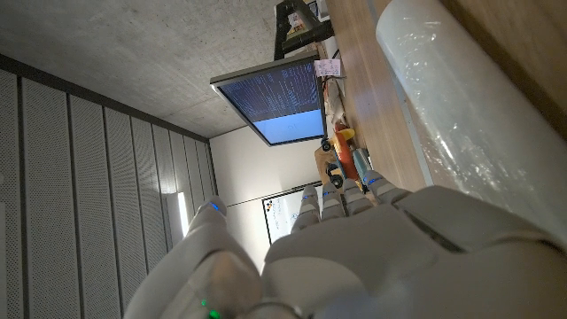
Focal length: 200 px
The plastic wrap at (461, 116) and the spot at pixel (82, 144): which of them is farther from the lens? The spot at pixel (82, 144).
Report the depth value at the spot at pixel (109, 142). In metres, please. 1.389 metres.
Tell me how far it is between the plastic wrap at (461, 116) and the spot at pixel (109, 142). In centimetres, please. 185.7 centimetres.
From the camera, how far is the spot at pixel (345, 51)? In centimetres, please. 48.3 centimetres.
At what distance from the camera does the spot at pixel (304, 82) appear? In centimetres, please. 69.9 centimetres.
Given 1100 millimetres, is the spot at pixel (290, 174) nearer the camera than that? No.
